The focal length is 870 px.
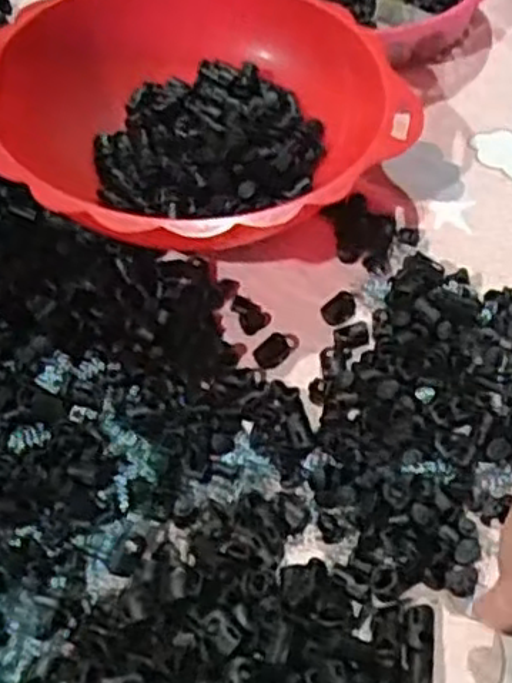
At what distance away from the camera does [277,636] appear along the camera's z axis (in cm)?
38.3

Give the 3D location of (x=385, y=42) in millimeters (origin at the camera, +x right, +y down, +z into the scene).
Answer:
(87, -201, 563)

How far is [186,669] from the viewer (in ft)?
1.284

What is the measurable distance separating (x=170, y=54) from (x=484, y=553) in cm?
38.0

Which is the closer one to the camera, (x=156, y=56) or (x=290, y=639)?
(x=290, y=639)

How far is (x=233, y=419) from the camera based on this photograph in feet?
1.491

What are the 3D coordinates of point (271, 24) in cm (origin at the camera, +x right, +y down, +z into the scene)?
(1.0, -21.2, 56.7)

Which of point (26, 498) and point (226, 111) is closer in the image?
point (26, 498)

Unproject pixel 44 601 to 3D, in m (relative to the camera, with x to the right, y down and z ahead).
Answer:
(-0.094, 0.116, 0.421)

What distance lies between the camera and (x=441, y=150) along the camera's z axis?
0.558 m

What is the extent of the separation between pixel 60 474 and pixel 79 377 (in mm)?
52

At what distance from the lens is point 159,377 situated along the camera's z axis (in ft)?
1.531

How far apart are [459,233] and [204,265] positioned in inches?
6.05

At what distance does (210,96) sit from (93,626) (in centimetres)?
33.2

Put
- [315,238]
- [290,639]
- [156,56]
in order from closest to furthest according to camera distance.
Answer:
[290,639] → [315,238] → [156,56]

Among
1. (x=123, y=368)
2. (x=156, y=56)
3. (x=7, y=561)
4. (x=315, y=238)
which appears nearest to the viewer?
(x=7, y=561)

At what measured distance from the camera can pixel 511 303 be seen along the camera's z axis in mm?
472

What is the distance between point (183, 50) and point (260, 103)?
68 mm

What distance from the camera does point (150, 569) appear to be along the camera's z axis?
0.425m

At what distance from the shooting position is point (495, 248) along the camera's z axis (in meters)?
0.498

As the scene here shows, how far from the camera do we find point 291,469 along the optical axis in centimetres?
43.8

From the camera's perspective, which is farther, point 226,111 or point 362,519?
point 226,111

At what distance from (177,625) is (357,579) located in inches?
3.20
